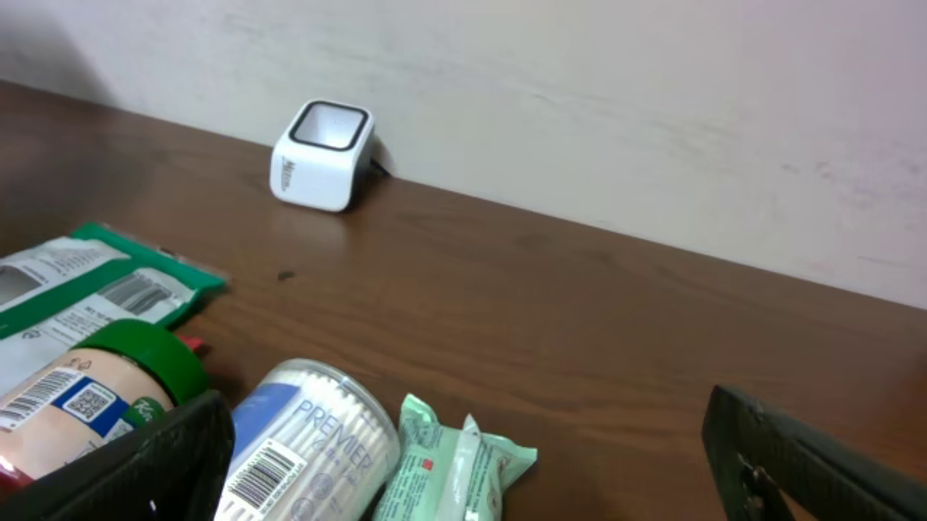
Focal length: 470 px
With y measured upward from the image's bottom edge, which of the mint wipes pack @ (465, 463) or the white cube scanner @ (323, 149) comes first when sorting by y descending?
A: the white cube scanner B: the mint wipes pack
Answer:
A
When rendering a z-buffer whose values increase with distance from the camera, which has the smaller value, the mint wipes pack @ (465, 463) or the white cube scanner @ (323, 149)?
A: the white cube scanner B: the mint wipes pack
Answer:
B
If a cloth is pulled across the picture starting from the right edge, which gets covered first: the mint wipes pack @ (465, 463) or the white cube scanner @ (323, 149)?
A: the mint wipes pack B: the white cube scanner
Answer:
A
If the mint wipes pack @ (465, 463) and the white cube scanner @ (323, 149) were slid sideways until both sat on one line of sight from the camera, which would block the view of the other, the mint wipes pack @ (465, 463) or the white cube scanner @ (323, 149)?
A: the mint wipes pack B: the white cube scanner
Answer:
A
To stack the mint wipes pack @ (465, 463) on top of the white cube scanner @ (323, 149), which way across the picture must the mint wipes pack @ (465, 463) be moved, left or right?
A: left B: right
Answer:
A
